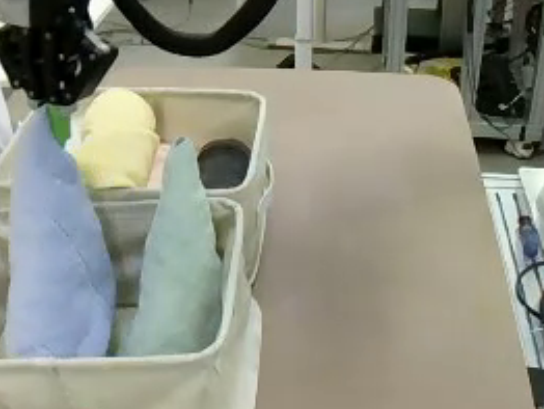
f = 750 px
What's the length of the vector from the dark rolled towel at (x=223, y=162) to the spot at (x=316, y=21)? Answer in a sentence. Measured point to point, the dark rolled towel at (x=223, y=162) and the spot at (x=316, y=21) are 3084 mm apart.
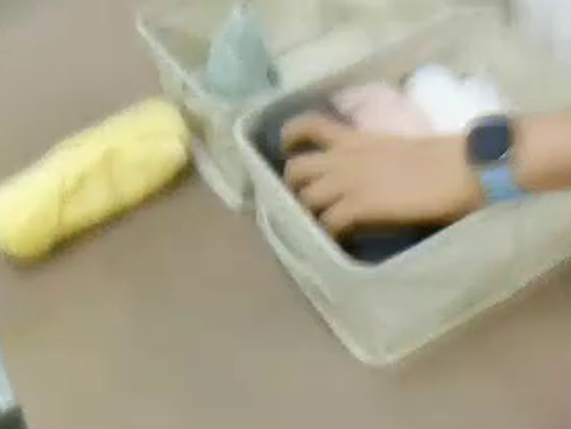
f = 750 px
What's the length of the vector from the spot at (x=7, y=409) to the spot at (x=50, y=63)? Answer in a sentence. Measured point to point, the spot at (x=7, y=409) and the spot at (x=50, y=63) are 482 mm apart.
